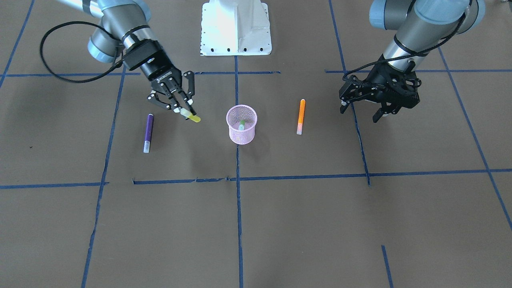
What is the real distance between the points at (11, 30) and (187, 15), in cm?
64.2
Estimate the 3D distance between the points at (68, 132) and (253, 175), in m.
0.60
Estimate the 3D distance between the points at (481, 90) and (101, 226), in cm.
135.1
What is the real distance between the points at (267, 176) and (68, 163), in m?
0.60
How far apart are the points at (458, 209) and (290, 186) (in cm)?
50.2
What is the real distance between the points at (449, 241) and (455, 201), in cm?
12.9
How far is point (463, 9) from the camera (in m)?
0.47
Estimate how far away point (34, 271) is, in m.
0.71
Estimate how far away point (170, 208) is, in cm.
79.1
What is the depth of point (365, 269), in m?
0.74
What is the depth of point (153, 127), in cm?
88.7
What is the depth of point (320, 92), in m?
0.97
